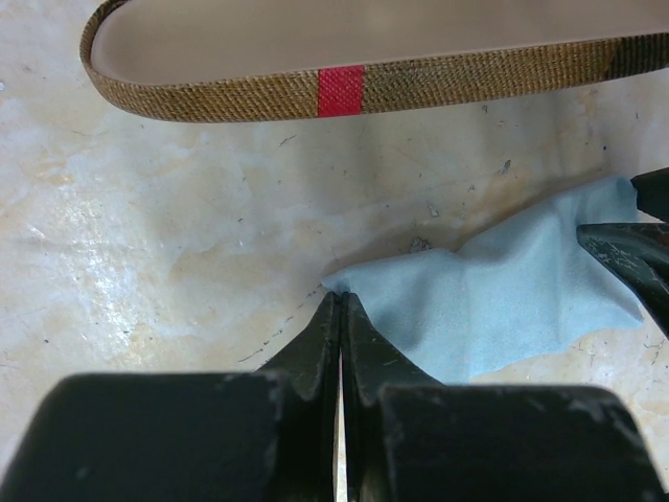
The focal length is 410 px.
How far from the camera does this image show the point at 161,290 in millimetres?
141

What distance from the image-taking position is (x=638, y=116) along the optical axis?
154 mm

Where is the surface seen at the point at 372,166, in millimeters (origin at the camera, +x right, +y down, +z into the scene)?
(11, -29, 142)

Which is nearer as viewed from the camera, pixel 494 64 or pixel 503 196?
pixel 494 64

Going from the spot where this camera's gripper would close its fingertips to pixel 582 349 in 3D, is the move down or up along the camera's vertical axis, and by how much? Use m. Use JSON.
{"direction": "down", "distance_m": 0.024}

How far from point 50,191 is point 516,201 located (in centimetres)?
16.1

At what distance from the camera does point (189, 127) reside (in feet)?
0.423

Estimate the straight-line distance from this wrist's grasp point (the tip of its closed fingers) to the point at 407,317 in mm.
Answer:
25

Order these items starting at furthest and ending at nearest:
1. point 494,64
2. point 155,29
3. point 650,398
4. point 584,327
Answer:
point 650,398, point 584,327, point 155,29, point 494,64

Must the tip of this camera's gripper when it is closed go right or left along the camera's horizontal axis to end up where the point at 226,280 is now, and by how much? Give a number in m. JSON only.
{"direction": "left", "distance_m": 0.041}

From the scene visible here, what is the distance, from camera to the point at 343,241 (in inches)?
5.80

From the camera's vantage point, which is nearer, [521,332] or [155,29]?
[155,29]

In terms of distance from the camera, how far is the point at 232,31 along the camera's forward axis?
0.123m

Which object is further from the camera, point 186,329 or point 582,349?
point 582,349

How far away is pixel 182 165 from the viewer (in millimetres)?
132

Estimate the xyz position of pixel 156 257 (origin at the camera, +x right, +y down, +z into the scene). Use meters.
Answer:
(-0.062, 0.002, 0.138)

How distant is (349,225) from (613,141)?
0.351ft

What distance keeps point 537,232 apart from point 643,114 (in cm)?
6.2

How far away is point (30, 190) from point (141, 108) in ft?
0.243

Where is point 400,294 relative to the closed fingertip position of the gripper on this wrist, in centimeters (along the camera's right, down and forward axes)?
(2.2, -0.3, 0.2)

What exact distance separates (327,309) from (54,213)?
0.092 metres

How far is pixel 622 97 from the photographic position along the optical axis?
0.151 m

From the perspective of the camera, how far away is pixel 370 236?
149 millimetres

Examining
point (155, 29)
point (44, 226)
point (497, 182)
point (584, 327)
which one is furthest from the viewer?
point (584, 327)

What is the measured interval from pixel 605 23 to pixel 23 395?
20.8 cm

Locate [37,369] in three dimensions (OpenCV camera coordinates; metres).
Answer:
(-0.106, 0.041, 0.141)

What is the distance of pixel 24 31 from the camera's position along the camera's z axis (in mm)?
115
